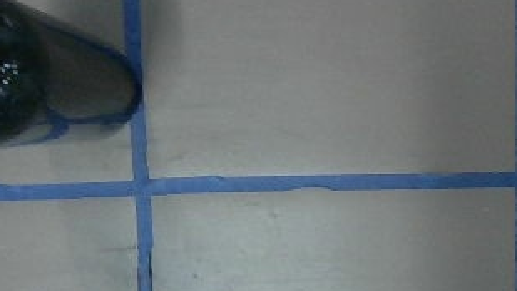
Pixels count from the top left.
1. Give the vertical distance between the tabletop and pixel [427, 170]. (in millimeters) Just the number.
0
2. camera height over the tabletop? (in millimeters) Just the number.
486
